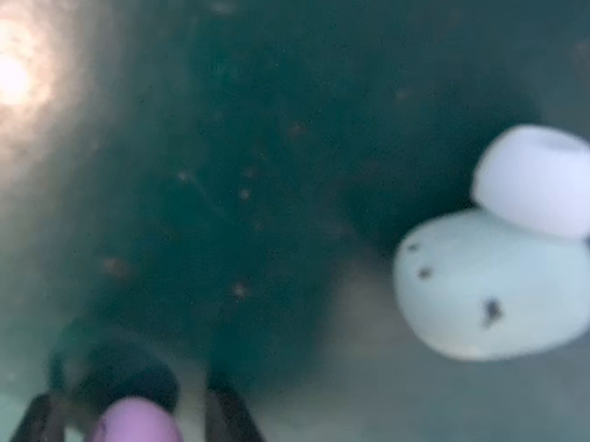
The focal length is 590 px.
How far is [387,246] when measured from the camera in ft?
0.291

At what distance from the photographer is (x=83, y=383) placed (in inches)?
3.79

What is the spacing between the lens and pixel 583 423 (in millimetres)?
109

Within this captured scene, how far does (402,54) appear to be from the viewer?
0.074 metres

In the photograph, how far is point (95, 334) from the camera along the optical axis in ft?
0.299

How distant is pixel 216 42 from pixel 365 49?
1.8 centimetres

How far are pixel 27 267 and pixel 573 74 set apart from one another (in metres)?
0.074

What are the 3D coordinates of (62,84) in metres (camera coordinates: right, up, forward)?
(-0.029, 0.016, 0.069)

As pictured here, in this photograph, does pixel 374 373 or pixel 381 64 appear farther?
pixel 374 373

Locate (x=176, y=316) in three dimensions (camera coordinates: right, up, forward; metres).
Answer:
(-0.018, -0.013, 0.091)

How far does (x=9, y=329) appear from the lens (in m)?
0.089

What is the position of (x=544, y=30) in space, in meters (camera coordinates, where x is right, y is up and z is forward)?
(0.027, 0.021, 0.075)

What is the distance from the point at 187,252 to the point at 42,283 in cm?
2.3

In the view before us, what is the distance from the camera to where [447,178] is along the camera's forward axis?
0.084 meters

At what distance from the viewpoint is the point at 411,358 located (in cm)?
10.0

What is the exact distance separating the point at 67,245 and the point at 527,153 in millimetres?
59

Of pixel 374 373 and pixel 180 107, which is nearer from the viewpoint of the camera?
pixel 180 107

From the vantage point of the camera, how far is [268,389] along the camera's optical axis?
0.330 feet

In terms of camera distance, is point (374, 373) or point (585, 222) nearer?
point (585, 222)

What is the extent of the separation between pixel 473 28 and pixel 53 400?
80 mm

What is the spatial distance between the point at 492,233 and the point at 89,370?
0.061m
